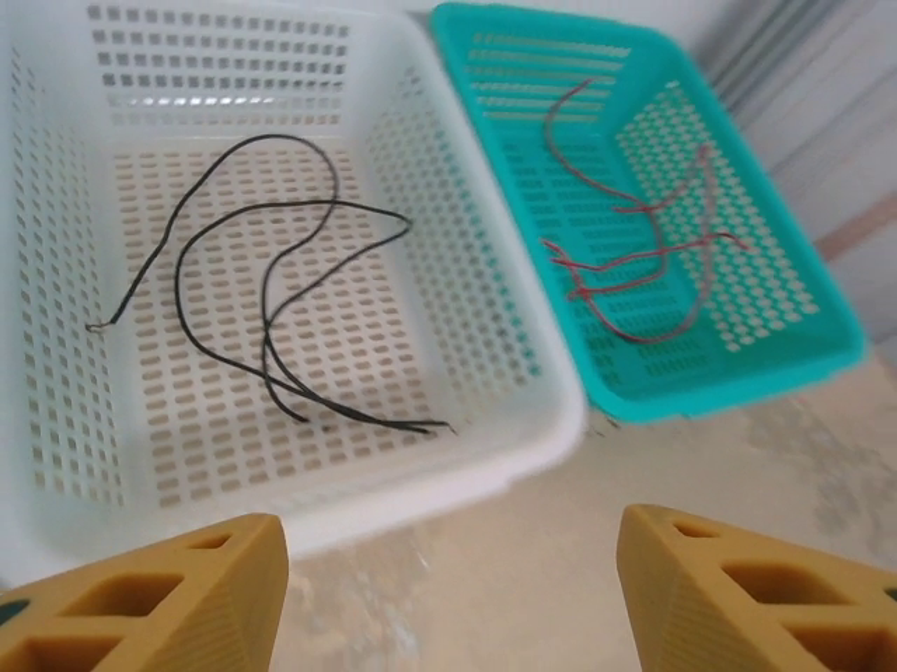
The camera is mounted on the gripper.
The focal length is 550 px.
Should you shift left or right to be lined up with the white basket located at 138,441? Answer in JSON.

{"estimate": "left"}

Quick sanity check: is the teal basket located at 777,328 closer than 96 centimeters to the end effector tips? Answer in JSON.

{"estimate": true}

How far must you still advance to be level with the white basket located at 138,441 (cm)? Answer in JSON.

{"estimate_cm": 17.5}

